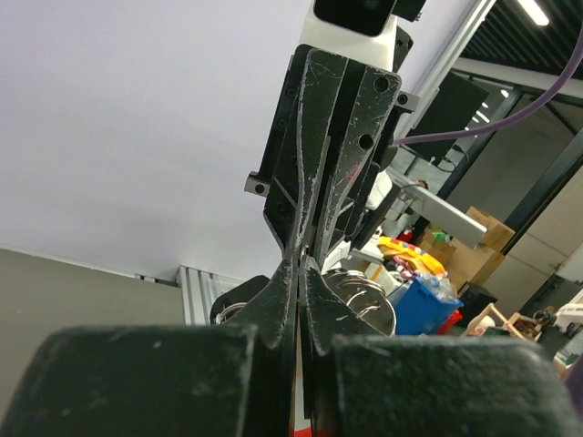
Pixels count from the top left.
distance from camera to the spot at pixel (337, 308)	91 mm.
Euclidean distance the spot at pixel (337, 308) to the spot at pixel (414, 233)	4612 mm.
more distant of the spot at pixel (224, 127) / the spot at pixel (393, 190)	The spot at pixel (224, 127).
the spot at pixel (75, 77) camera distance	565 mm.
3D distance between the spot at pixel (424, 231) and the spot at pixel (224, 127)	4039 mm.
measured distance the spot at pixel (393, 190) to the spot at pixel (46, 68)	575 mm.
